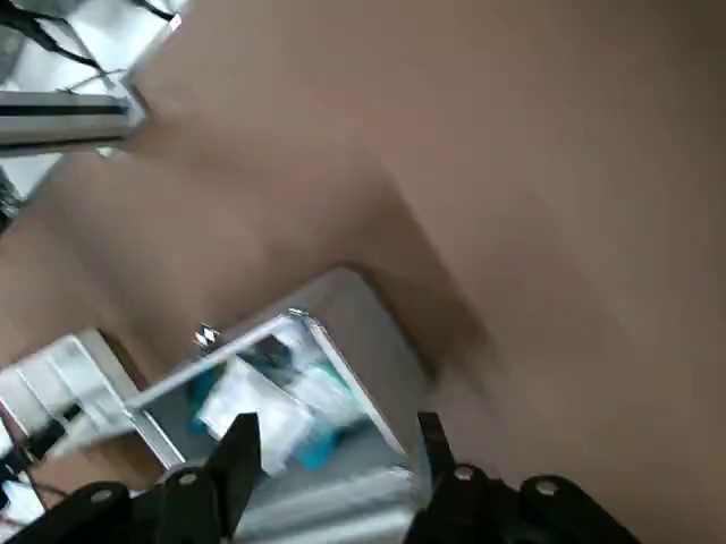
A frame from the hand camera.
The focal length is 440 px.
depth to the open kit at (283, 397) = 16.7 inches
depth offset the spot at pixel (120, 235) relative to the spot at pixel (377, 222) = 4.0 inches
the spot at pixel (209, 493) depth (from camera) = 3.9 inches
the open kit at (283, 397) to the spot at pixel (522, 256) dist = 10.2 inches
the spot at pixel (480, 124) distance to camera = 14.0 inches
lens-to-spot at pixel (522, 256) distance = 15.1 inches
the spot at pixel (144, 322) distance from viewpoint = 21.7 inches
depth at the spot at pixel (368, 508) = 14.1 inches
